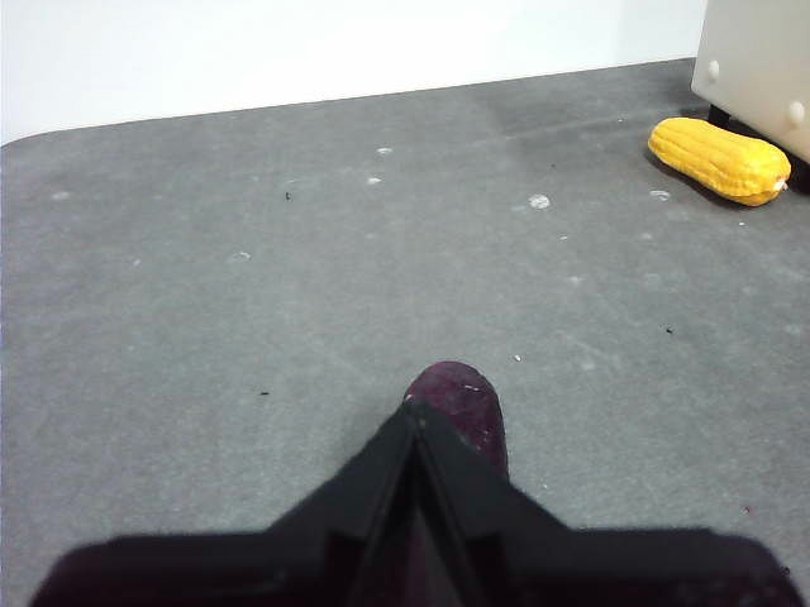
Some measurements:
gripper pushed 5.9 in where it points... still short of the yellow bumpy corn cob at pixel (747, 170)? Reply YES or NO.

YES

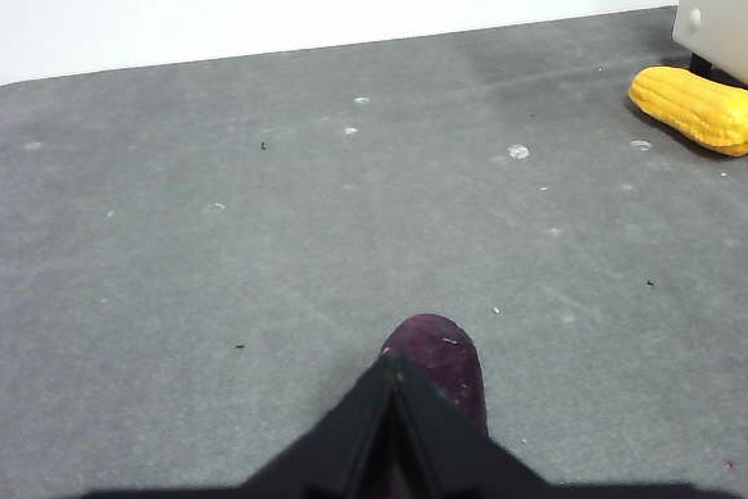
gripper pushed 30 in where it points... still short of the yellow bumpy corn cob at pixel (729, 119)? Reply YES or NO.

NO

